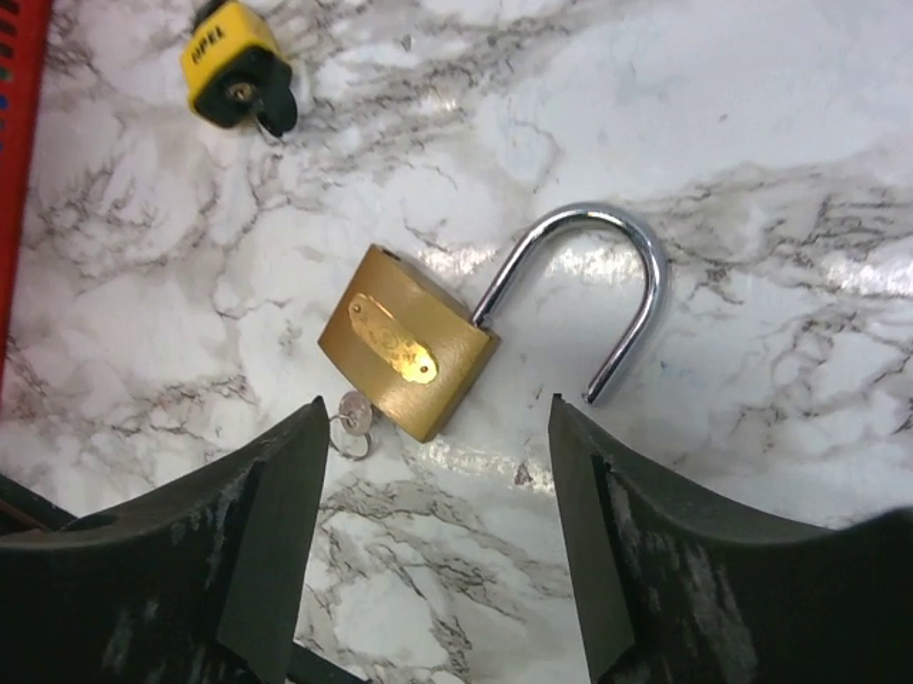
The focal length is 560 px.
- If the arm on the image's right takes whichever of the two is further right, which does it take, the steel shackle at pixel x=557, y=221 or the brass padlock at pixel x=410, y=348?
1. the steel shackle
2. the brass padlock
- 1
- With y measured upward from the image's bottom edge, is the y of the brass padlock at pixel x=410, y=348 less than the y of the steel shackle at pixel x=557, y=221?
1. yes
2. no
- 1
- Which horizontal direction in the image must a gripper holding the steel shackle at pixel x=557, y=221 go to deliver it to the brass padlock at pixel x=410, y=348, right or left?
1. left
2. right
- 1
